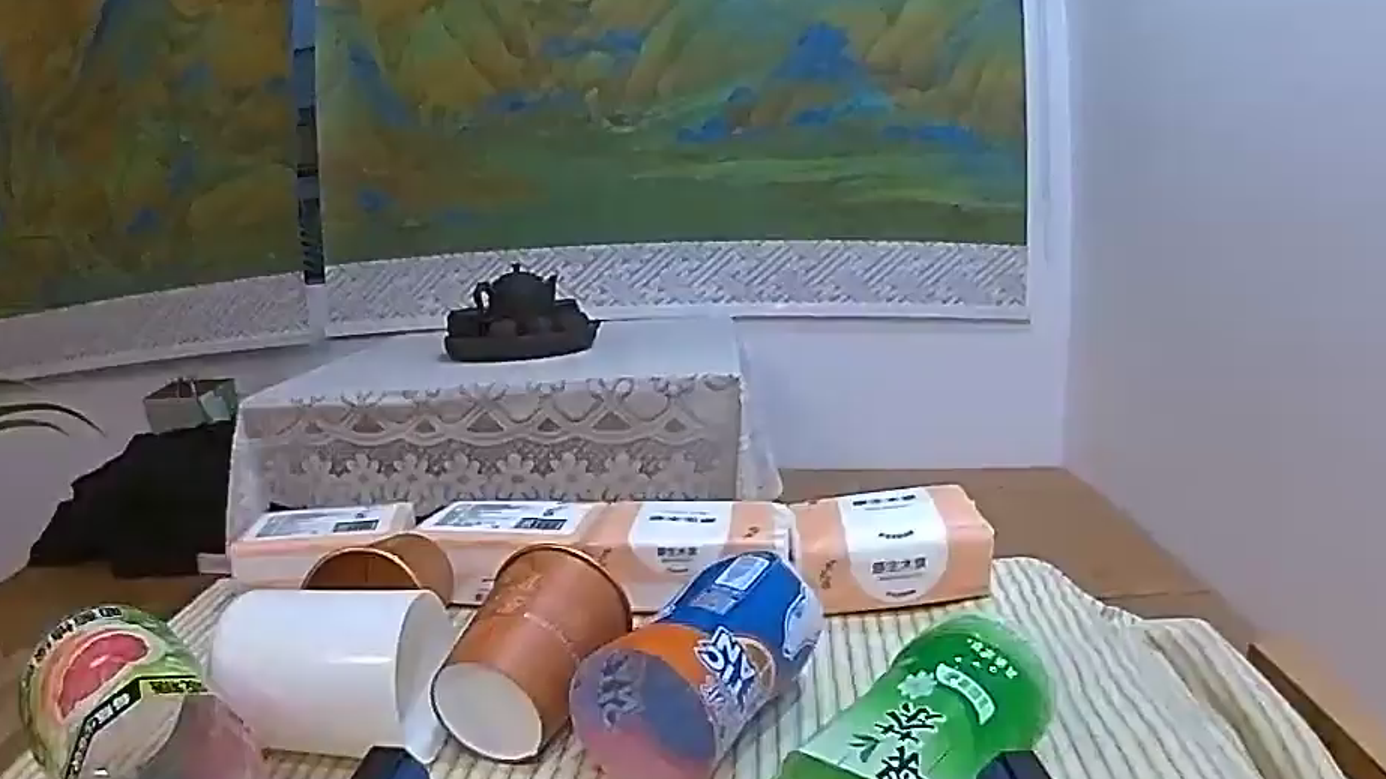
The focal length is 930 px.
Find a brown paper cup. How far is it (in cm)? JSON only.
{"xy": [533, 655], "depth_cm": 37.9}
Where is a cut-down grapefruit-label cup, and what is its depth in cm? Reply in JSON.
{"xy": [132, 733], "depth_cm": 26.8}
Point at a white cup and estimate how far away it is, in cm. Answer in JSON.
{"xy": [328, 673], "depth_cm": 34.9}
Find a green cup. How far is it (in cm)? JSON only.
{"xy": [898, 755], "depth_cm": 28.6}
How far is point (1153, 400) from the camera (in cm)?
145.4
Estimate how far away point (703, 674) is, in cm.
34.5
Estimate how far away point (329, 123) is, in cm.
171.3
